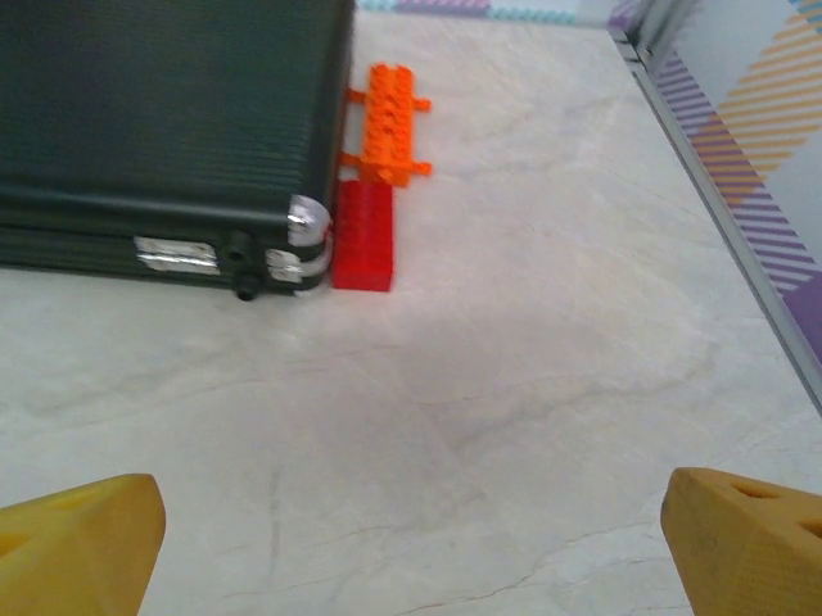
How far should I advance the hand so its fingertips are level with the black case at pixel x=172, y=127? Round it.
Around 17 cm.
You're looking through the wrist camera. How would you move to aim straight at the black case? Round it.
Left 11 cm, then up 5 cm.
